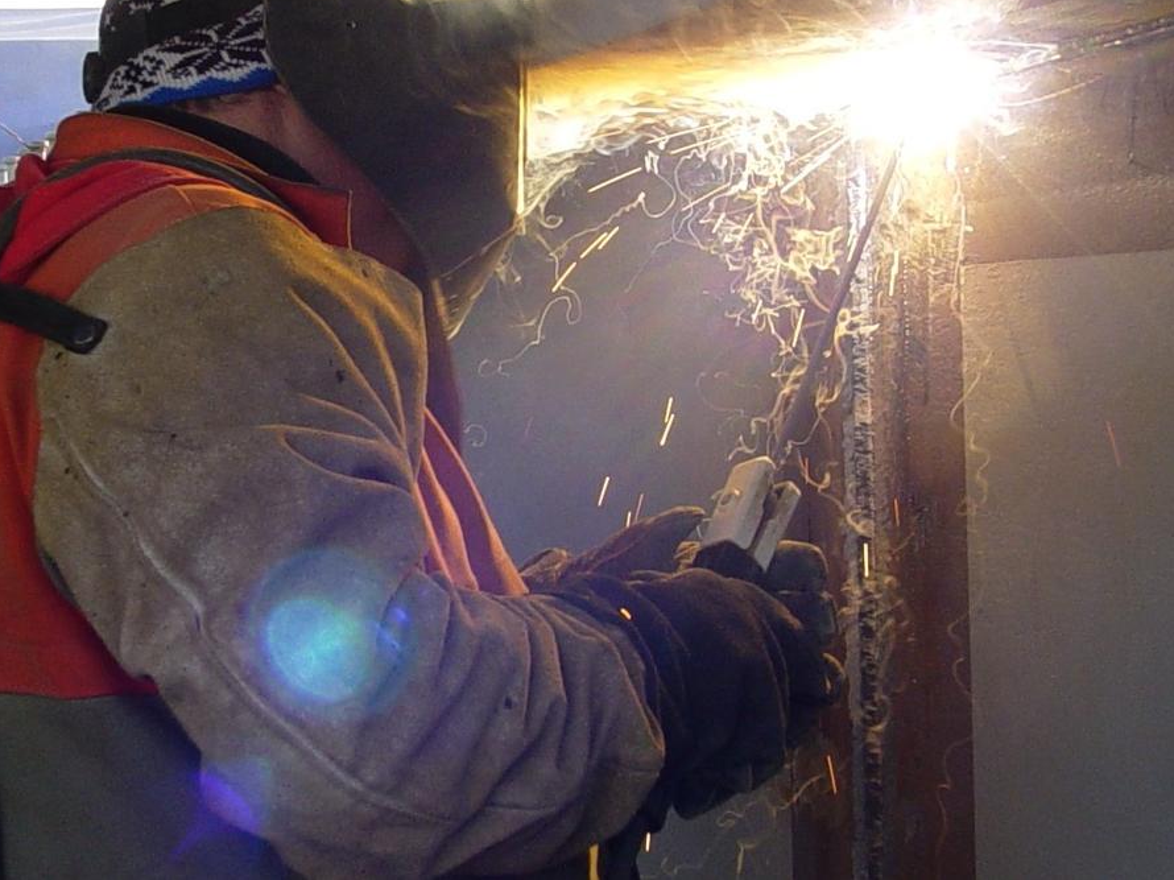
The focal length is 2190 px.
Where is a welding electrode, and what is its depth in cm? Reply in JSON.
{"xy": [757, 476], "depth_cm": 164.3}
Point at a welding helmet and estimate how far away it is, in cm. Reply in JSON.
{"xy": [405, 60], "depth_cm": 142.3}
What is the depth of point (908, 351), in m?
1.897
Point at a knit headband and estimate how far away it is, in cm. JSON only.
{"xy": [184, 24], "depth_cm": 137.9}
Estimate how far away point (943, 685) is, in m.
1.882
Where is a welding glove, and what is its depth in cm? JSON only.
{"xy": [711, 677], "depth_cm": 137.9}
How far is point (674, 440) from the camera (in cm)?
222.6
